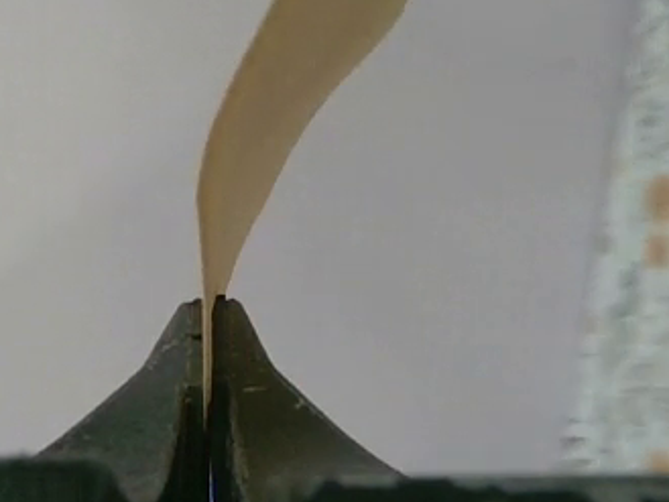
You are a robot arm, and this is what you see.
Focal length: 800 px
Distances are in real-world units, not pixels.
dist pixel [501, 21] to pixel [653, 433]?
13.7 inches

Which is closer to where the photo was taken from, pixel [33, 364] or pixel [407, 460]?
pixel [33, 364]

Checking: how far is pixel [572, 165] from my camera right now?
28.1 inches

